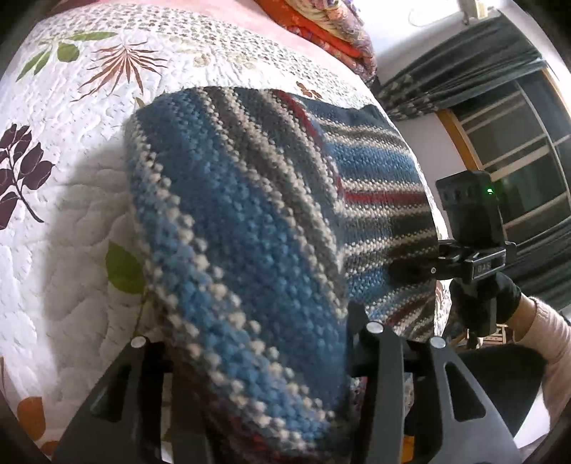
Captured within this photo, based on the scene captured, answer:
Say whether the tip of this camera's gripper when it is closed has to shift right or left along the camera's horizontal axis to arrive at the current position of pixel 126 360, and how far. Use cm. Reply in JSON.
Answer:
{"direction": "left", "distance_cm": 5.7}

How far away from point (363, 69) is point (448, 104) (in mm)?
1670

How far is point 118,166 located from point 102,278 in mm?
70

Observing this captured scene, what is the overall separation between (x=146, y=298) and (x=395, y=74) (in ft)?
9.311

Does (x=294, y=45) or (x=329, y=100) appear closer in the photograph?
(x=329, y=100)

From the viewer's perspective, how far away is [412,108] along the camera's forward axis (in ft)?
5.638

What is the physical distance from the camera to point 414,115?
176.4 centimetres

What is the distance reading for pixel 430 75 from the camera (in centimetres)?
148.3

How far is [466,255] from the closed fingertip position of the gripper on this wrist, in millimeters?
153

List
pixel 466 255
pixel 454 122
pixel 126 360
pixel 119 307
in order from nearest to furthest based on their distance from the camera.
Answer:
1. pixel 126 360
2. pixel 119 307
3. pixel 466 255
4. pixel 454 122

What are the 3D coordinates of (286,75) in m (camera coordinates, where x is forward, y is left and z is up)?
(0.311, 0.001, 0.278)

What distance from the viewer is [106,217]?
0.303 ft

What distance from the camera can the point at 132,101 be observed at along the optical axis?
12.5 cm

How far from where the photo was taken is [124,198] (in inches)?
4.03

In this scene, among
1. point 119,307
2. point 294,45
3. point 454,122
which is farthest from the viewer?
point 454,122

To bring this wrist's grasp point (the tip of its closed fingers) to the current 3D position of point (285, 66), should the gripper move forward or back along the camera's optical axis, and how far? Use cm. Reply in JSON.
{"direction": "forward", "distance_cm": 19.6}

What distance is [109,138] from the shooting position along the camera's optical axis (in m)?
0.103

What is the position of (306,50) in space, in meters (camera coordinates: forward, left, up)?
(0.472, -0.059, 0.536)

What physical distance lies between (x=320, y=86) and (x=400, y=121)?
2.168 metres

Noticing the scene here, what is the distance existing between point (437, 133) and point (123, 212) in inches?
98.79

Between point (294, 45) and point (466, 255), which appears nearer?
point (466, 255)

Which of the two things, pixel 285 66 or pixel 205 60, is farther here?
pixel 285 66

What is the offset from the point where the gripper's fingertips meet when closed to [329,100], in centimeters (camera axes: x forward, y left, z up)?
(24.6, -8.7, 30.5)

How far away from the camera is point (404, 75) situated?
5.587 ft

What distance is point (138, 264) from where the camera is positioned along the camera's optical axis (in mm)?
100

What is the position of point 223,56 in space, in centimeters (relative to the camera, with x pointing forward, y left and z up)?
(23.0, 9.1, 25.8)

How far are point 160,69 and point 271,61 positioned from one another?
23.4cm
